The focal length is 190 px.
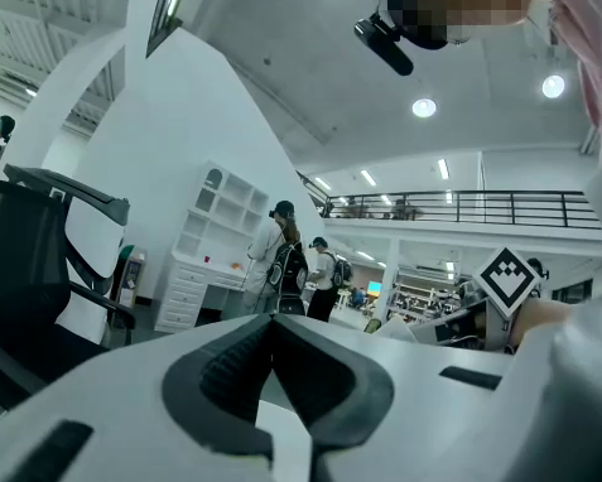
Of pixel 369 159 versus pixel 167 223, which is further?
pixel 369 159

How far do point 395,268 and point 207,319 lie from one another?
4.090 metres

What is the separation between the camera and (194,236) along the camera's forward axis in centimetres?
190.2

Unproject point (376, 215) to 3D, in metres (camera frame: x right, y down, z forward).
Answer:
(2.311, -0.753, 5.680)

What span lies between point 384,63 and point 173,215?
5310 millimetres

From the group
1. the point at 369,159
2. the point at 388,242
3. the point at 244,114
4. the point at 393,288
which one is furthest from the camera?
the point at 369,159

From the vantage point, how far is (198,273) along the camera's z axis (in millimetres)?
1639

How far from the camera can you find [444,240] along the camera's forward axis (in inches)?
152.32

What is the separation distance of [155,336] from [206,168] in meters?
1.818

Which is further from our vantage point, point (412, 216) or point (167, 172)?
point (412, 216)

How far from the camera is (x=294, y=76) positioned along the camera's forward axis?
417.3 cm

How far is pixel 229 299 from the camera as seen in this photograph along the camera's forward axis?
2.451 m

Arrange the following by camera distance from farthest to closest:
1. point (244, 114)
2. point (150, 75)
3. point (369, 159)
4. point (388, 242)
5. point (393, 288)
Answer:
point (369, 159), point (388, 242), point (393, 288), point (244, 114), point (150, 75)

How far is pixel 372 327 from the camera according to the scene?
408.4 cm

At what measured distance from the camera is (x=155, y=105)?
1.455 metres

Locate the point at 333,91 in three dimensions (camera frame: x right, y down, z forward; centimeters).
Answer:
(106.9, -413.1, 443.5)

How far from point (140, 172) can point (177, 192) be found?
47.3 cm

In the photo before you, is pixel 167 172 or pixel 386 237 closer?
pixel 167 172

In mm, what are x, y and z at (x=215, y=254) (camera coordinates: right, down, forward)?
(-1042, 178, 2174)

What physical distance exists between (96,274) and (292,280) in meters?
1.254

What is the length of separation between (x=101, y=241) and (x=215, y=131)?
204.0cm

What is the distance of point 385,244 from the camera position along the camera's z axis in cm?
517.0

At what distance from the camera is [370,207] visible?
5.746 metres
